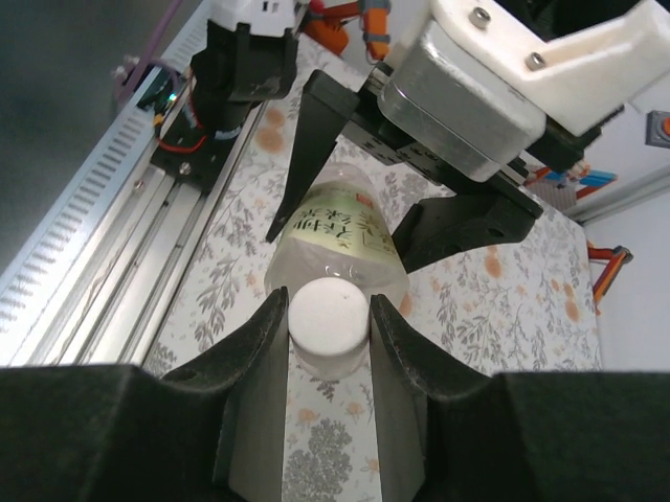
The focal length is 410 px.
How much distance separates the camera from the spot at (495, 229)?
about 0.179m
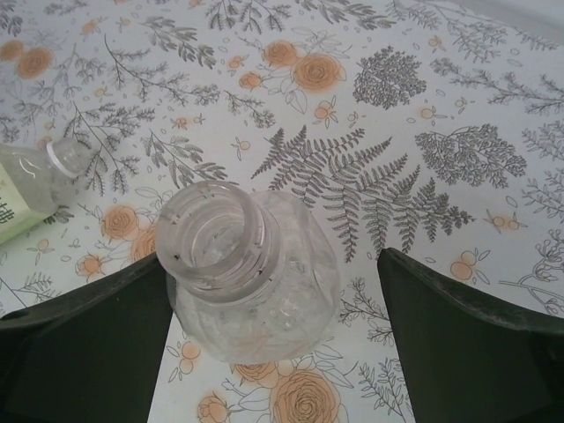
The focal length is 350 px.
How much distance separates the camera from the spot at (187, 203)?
about 0.111m
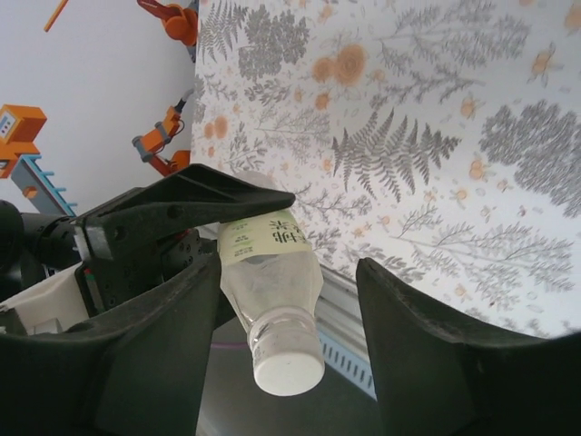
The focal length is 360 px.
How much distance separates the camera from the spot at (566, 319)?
about 0.293m
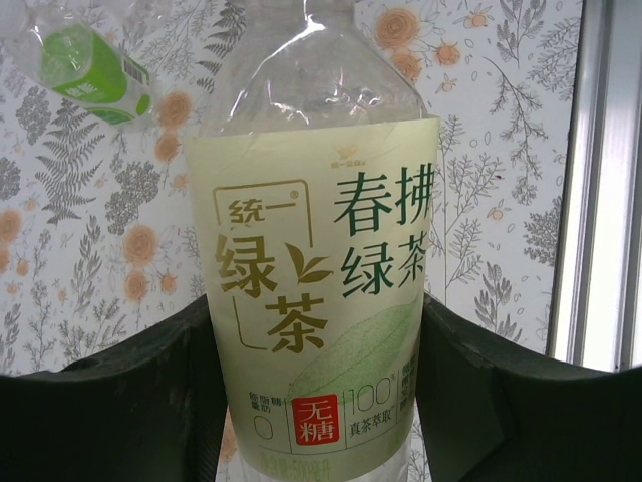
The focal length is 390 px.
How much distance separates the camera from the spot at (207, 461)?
about 0.109m
